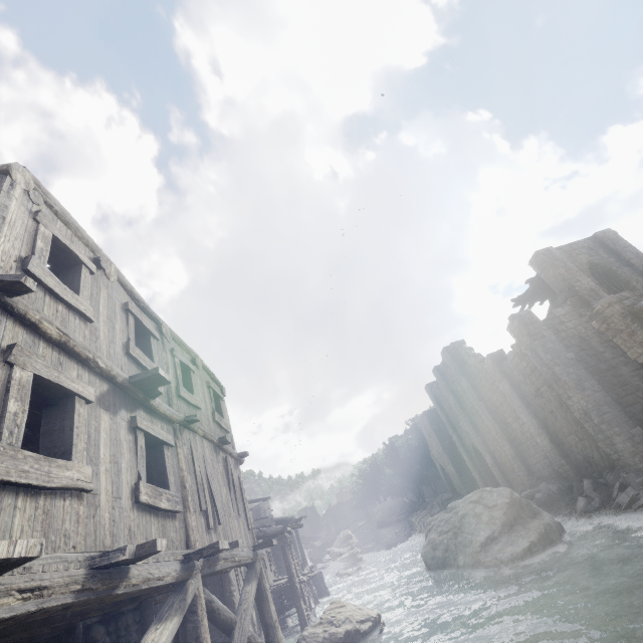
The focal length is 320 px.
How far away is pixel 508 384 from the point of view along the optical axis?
2236cm

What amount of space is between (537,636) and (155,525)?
1159 cm

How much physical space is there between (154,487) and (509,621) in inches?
517

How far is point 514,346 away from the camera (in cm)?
2084

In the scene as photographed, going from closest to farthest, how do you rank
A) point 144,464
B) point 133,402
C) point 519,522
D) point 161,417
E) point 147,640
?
point 147,640 → point 144,464 → point 133,402 → point 161,417 → point 519,522

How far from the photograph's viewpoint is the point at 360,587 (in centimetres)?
2547

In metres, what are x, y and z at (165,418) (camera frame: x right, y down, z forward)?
(-3.28, 2.04, 6.75)

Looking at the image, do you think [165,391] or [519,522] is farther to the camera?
[519,522]

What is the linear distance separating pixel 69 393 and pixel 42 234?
2.60 meters

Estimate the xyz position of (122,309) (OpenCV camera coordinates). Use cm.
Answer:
(-422, -24, 681)

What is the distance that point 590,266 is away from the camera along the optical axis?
22.0 m

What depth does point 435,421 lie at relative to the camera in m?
41.2

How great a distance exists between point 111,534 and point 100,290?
13.9ft

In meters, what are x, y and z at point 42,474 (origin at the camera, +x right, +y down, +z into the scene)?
(-2.86, 1.57, 3.30)

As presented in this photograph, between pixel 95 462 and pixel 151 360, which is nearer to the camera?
pixel 95 462

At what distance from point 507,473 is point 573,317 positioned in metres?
15.2

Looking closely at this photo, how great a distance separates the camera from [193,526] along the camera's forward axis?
237 inches

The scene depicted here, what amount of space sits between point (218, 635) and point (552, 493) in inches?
786

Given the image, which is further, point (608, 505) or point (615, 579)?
point (608, 505)

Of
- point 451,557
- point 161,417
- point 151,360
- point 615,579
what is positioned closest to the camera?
point 161,417

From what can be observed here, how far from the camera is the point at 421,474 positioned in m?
57.2

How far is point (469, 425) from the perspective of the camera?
3020cm

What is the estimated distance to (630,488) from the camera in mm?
14539
